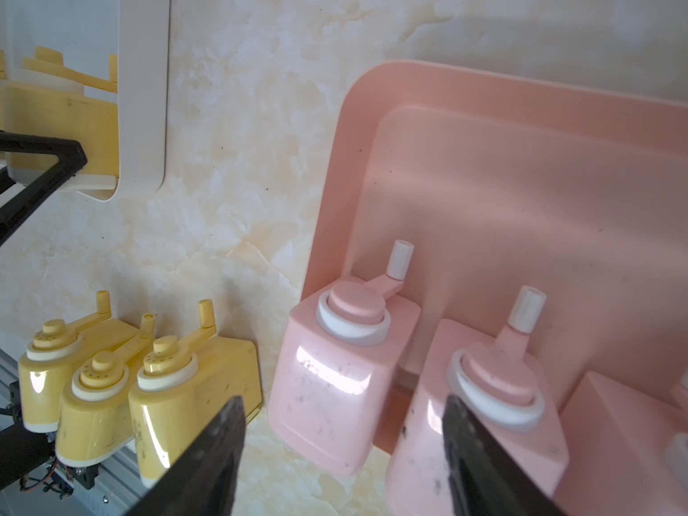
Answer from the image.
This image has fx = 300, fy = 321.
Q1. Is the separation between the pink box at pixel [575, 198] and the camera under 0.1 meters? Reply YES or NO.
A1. NO

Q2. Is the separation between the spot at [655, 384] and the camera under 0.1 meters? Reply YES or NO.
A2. NO

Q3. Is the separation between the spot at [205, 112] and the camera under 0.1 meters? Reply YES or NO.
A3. NO

